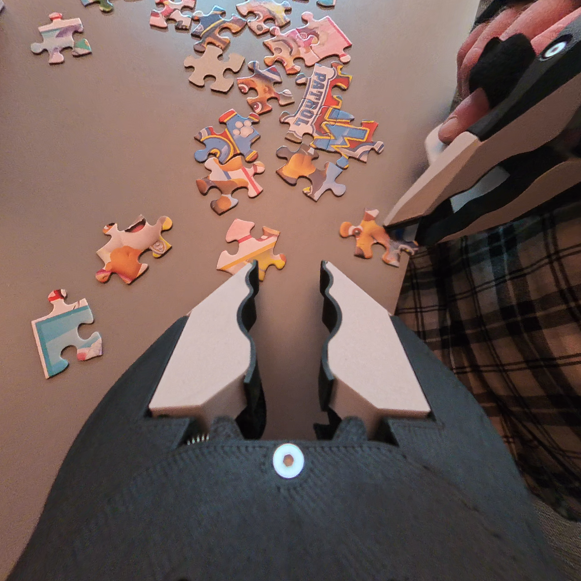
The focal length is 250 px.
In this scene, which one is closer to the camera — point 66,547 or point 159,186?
point 66,547

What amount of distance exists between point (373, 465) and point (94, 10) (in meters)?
0.361

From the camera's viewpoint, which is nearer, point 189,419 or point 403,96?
point 189,419

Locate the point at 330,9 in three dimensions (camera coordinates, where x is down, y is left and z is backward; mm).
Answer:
(-251, -35, -220)

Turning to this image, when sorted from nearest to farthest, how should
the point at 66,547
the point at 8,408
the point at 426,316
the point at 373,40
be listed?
the point at 66,547 < the point at 8,408 < the point at 373,40 < the point at 426,316

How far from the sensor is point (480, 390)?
0.818 ft

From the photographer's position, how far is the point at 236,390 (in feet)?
0.224

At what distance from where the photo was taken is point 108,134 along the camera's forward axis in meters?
0.182

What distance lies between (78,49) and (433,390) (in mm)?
328

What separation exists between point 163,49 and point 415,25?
0.220 metres

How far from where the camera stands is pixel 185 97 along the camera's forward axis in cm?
19.3

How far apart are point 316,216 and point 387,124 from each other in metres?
0.101

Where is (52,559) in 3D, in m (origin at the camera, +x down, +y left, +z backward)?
(0.045, 0.039, -0.041)

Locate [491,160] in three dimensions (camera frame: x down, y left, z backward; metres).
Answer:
(-0.070, -0.108, -0.132)

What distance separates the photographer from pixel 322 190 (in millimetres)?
180

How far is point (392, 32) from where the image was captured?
0.711 feet

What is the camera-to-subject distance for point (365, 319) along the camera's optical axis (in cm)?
9.1

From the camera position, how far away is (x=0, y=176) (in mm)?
171

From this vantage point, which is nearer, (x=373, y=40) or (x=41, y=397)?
(x=41, y=397)

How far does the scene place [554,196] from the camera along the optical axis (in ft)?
0.492

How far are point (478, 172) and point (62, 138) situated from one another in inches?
10.96

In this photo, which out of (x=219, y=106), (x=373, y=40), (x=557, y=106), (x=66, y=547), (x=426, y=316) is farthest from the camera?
(x=426, y=316)

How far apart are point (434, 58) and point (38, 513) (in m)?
0.419
